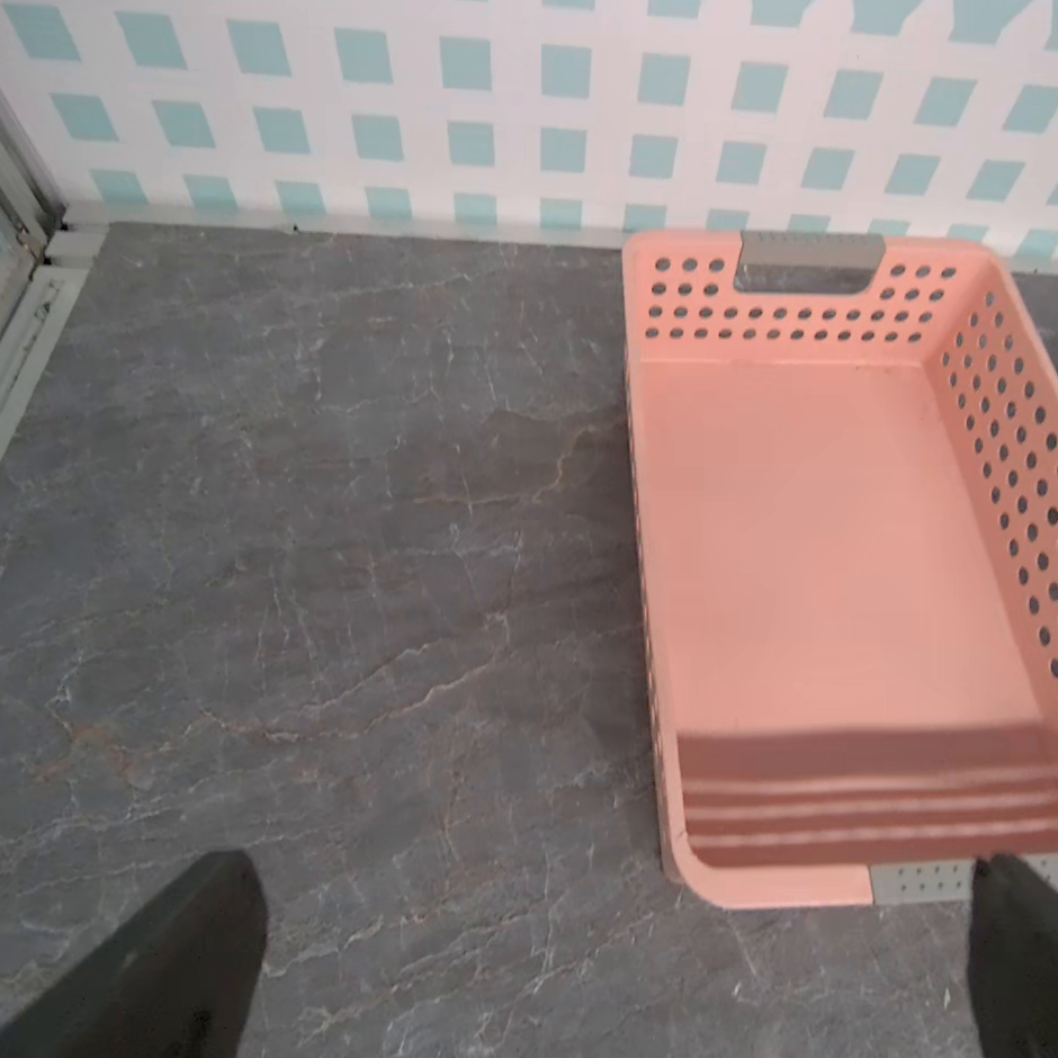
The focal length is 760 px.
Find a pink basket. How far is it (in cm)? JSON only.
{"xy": [922, 697], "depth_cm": 36.6}
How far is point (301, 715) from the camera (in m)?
0.341
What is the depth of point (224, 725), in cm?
33.6
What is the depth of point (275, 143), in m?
0.492
